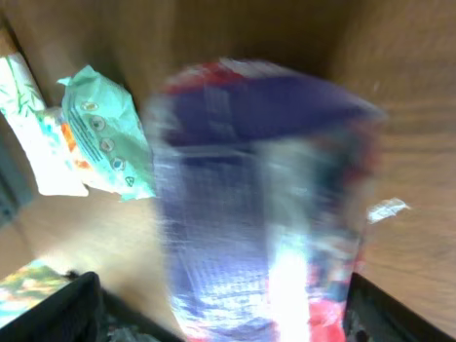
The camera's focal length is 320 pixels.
Q: Tell me if the mint-green packet near (97,103) would slide into a 10 centimeters opening without touching the sides. Write 1 for yes and 0 for no.
A: 1
Q: Please, the length of the mint-green packet near (97,103)?
A: 11.3 centimeters
Q: What's the distance from my viewpoint to the mint-green packet near (97,103)?
A: 23.8 centimeters
